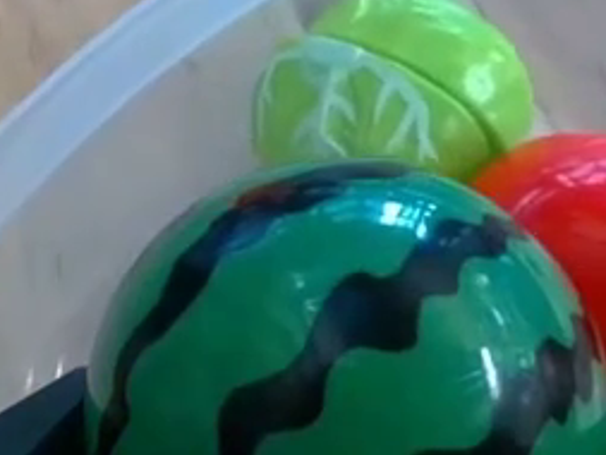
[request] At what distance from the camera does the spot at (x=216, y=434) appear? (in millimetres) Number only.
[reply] 68
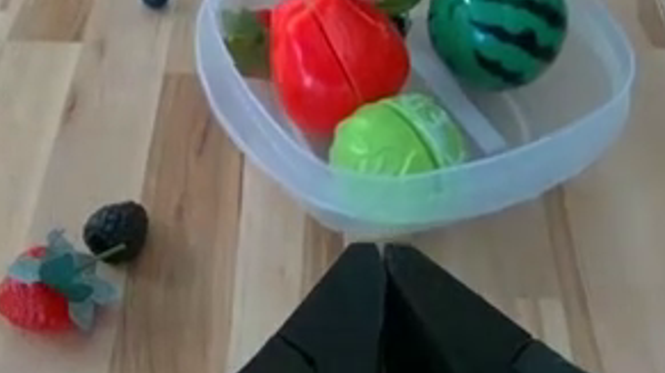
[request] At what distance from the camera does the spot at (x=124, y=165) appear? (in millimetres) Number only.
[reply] 331
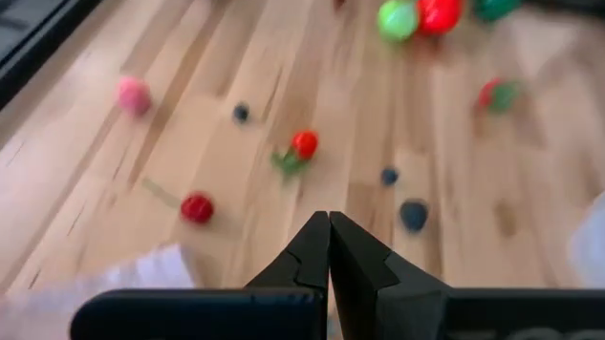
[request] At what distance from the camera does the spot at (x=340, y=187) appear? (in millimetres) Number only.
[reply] 283
